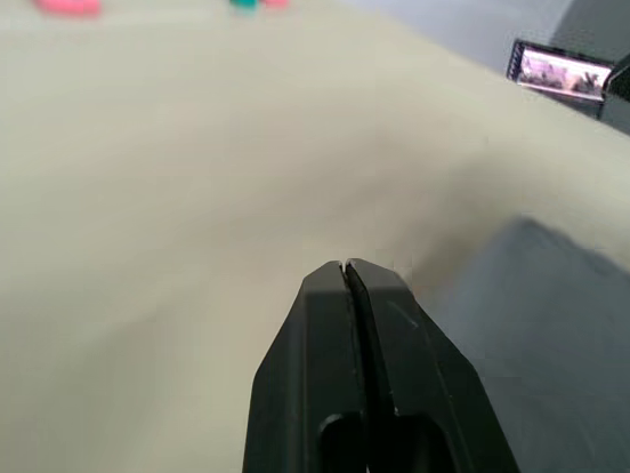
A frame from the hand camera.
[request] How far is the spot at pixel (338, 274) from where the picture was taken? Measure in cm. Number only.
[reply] 8.4
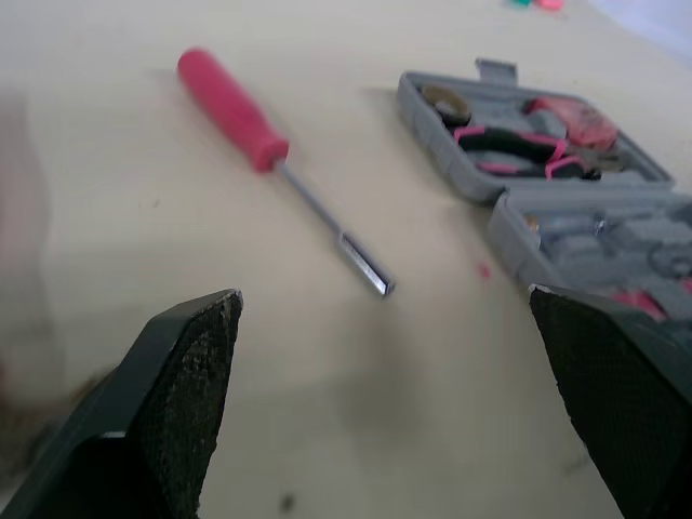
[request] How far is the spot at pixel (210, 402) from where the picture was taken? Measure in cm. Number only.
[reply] 8.0
